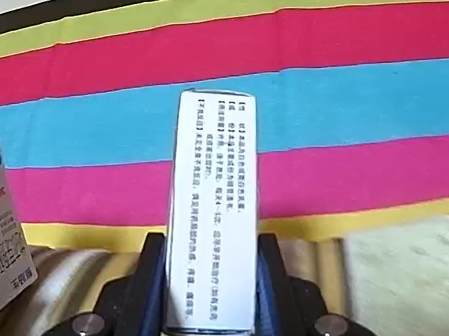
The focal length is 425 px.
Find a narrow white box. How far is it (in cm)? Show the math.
Location: (214, 214)
Endpoints: (169, 213), (257, 215)
Apparent span = √((257 - 169)² + (215 - 213)²) = 88 px
Real span ≈ 2.4 cm
Depth = focal length · real span / apparent span = 425 · 2.4 / 88 = 11.6 cm
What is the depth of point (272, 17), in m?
0.312
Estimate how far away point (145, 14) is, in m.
0.351
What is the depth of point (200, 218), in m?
0.112
